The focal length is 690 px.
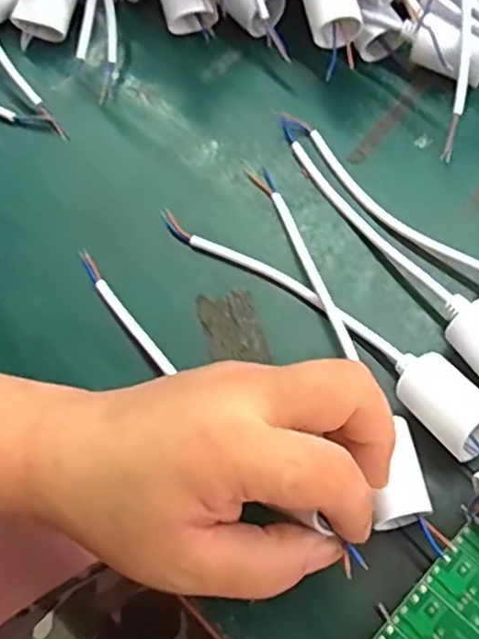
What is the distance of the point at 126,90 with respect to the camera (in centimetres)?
44.2

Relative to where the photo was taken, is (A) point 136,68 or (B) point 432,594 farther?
(A) point 136,68

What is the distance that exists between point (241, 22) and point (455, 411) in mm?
281

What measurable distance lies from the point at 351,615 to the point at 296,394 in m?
0.118

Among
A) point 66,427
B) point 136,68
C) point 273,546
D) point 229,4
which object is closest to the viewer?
point 273,546

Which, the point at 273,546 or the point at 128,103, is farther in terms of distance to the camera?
the point at 128,103

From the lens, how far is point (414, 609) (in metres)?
0.264

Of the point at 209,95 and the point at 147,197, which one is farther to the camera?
the point at 209,95

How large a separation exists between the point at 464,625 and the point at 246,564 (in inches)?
3.73

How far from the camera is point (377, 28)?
0.396 meters

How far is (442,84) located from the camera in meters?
0.395

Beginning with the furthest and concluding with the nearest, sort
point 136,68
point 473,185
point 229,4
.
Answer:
point 136,68 > point 229,4 > point 473,185

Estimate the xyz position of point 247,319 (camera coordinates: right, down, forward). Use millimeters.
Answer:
(6, 0, 350)

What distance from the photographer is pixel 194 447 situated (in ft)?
0.748

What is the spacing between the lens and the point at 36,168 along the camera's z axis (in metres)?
0.416

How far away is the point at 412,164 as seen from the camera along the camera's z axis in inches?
14.79

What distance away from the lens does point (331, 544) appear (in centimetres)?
24.7

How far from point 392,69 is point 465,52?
0.054 m

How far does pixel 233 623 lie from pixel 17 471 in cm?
11.0

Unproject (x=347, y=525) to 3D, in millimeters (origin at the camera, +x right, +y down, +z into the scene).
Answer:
(38, 71, 232)

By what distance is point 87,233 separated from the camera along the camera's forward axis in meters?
0.384

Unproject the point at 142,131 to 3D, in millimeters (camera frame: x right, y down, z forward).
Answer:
(-55, -111, 423)

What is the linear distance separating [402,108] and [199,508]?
273 millimetres
